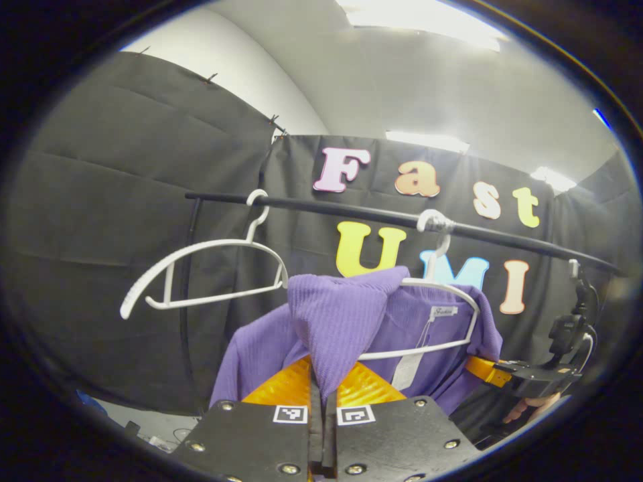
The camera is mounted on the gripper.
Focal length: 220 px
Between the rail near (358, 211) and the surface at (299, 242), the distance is 30.8 in.
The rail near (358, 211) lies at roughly 10.5 in from the camera.
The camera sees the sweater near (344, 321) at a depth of 4.8 in.
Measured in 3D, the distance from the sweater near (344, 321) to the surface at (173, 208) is 36.5 in.
